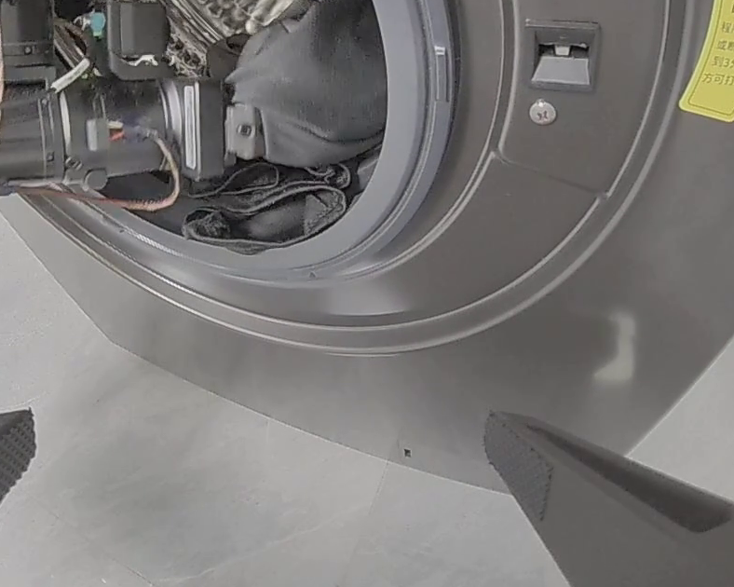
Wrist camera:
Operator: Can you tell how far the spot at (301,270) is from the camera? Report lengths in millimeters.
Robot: 278
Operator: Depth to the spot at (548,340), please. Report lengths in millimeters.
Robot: 242
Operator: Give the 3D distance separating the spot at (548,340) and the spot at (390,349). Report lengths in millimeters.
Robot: 98
